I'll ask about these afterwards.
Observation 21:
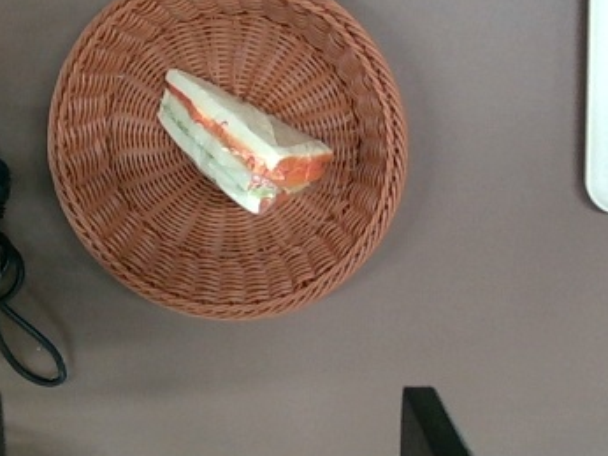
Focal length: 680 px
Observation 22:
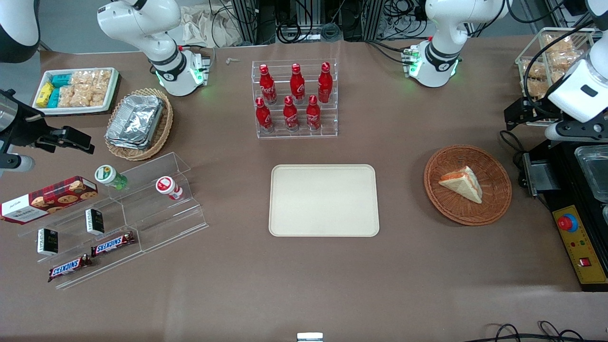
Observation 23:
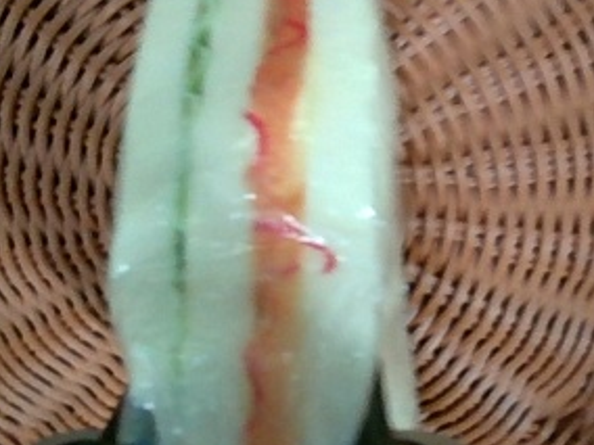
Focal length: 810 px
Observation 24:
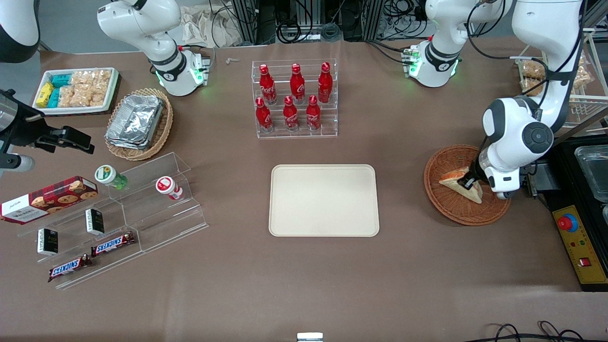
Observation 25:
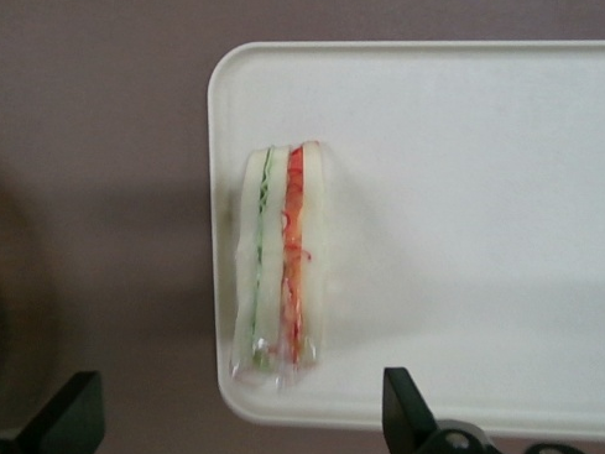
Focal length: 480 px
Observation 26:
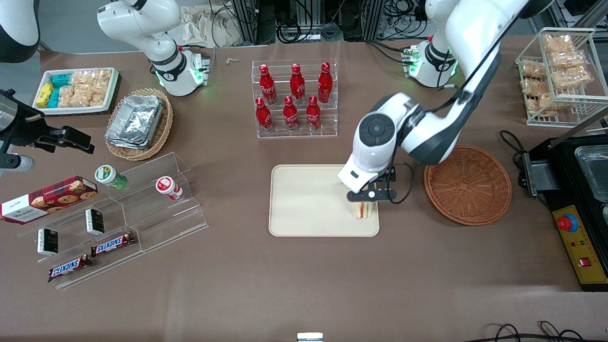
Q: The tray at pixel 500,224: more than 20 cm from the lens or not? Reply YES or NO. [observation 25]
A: YES
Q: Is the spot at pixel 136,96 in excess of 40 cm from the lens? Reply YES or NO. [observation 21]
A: YES
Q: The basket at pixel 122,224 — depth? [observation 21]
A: roughly 59.7 cm
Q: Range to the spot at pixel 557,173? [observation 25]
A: roughly 31.2 cm
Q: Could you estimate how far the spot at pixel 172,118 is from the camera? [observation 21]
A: roughly 54.6 cm
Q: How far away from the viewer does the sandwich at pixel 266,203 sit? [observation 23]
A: roughly 13.9 cm
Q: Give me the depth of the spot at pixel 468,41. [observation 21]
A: roughly 57.0 cm
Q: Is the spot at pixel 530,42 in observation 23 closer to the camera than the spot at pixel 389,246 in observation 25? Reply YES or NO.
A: YES
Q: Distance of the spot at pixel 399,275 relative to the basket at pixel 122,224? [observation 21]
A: roughly 25.6 cm
